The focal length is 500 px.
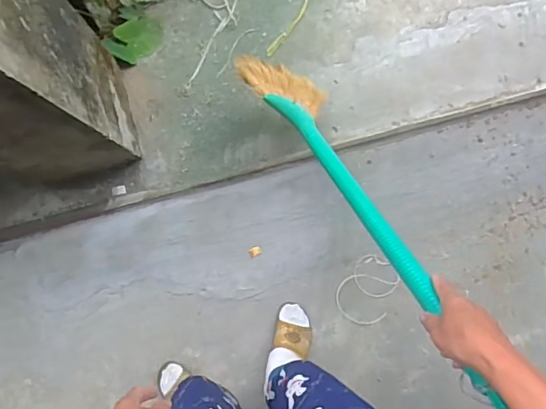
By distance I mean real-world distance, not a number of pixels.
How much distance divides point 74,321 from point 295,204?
1.948ft

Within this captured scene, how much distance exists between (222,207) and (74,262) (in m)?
0.38

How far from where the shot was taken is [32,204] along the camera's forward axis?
1176 millimetres

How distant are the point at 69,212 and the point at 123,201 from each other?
13.6cm

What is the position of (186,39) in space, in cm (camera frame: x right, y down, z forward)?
(-21.3, -40.4, 119.9)

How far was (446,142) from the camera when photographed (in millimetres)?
1208

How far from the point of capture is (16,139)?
31.60 inches

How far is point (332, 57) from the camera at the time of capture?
1233mm

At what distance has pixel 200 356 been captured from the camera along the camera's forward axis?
3.880ft

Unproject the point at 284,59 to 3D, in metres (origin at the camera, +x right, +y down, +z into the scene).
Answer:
(0.026, -0.358, 1.219)

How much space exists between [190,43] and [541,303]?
1045mm

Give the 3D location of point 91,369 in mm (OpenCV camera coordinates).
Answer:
(-429, 391, 1176)

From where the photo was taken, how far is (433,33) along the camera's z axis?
4.016 ft

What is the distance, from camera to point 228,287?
1.19 m

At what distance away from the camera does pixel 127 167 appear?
3.972ft

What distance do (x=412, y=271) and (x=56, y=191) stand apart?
0.90 m

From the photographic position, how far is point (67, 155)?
989 mm

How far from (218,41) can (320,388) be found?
852 millimetres
